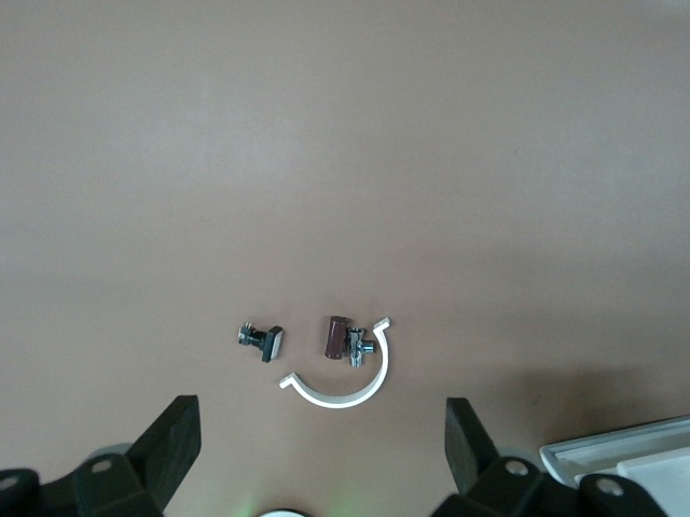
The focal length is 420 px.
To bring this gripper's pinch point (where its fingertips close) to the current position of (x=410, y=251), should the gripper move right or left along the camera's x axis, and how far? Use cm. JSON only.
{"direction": "right", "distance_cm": 10.2}

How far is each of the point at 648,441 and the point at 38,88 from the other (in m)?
1.057

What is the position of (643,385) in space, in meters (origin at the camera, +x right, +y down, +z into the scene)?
(0.455, 0.189, 0.640)

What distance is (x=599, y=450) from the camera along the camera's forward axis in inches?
24.98

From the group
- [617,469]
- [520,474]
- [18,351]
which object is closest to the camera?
[520,474]

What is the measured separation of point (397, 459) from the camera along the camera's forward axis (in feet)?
2.243

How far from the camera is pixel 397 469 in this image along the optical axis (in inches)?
27.03

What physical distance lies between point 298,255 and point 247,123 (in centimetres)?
20.7

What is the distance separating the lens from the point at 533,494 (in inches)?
3.75

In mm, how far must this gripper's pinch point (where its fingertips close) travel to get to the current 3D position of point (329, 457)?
587

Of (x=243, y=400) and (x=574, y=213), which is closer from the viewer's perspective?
(x=574, y=213)

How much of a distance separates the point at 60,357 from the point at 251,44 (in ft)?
1.918

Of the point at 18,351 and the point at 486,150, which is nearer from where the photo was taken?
the point at 486,150

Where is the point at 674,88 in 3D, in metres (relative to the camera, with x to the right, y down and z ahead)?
(0.444, -0.238, 0.565)

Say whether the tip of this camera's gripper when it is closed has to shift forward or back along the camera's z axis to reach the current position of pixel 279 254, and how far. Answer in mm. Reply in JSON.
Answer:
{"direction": "forward", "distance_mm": 473}

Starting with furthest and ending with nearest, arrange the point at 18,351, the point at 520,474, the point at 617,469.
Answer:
the point at 18,351
the point at 617,469
the point at 520,474

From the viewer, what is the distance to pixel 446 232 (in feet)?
2.023

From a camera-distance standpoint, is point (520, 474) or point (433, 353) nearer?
point (520, 474)

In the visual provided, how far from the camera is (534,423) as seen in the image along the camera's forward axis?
660 mm

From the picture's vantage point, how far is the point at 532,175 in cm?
59.5

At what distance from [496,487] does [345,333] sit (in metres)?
0.541

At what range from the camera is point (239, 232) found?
2.082ft

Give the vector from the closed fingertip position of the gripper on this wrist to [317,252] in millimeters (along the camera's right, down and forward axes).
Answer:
(-36, -78, 469)

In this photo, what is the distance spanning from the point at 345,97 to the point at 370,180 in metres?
0.122

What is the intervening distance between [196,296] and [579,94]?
0.633 m

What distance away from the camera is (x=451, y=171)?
601 millimetres

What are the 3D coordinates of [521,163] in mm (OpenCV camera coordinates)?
(246, -143, 593)
